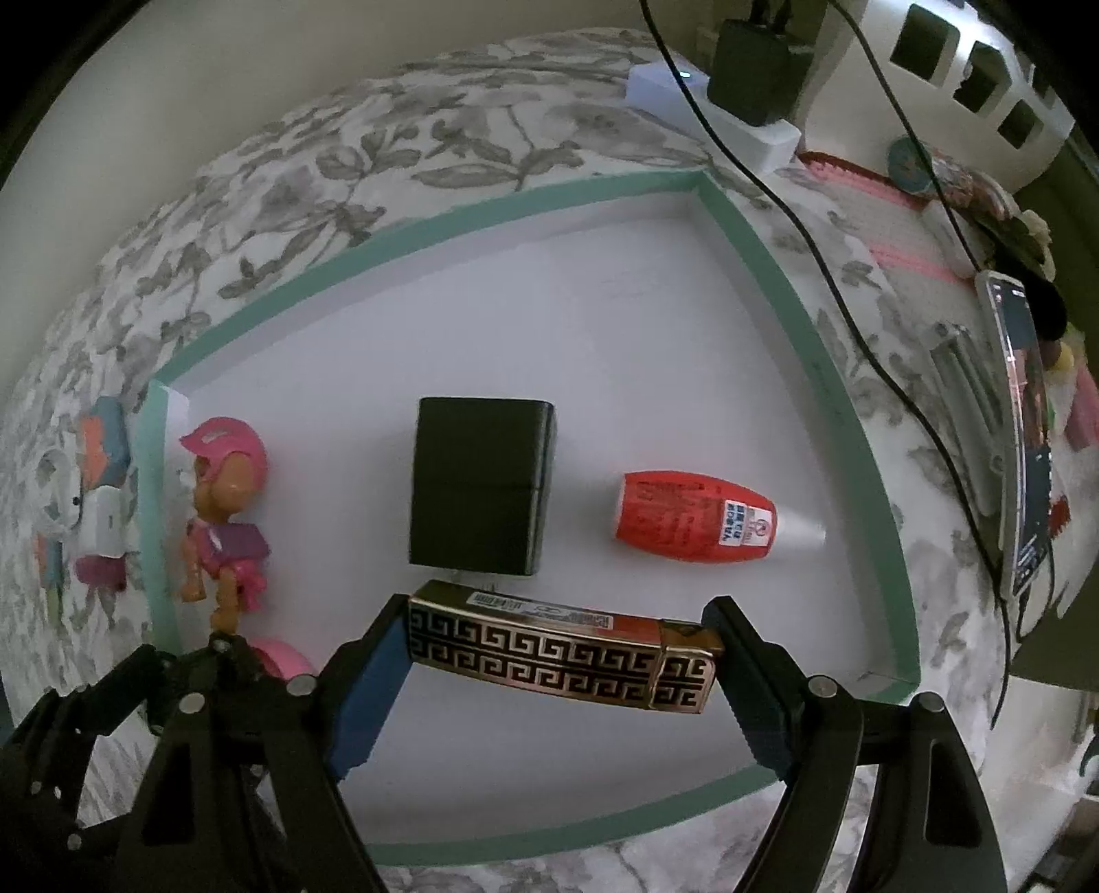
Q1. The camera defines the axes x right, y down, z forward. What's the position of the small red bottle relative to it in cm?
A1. (4.2, 1.0, 12.4)

